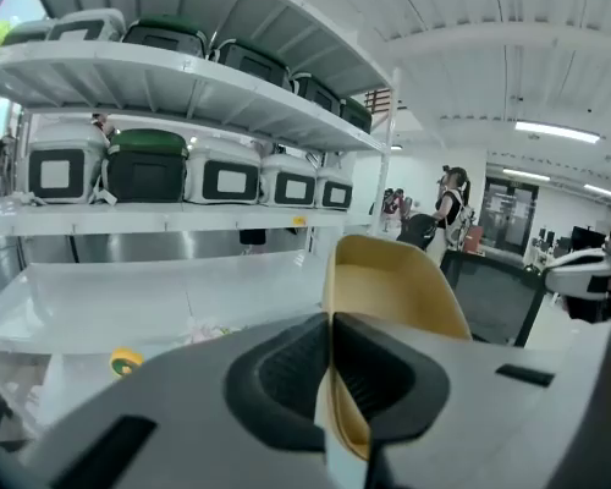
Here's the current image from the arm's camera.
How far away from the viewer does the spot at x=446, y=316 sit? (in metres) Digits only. 0.14
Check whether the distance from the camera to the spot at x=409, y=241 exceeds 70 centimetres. yes
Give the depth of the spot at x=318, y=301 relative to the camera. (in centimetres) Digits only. 89
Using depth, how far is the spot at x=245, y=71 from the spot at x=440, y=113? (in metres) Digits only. 3.39
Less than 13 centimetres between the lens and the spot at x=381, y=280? no
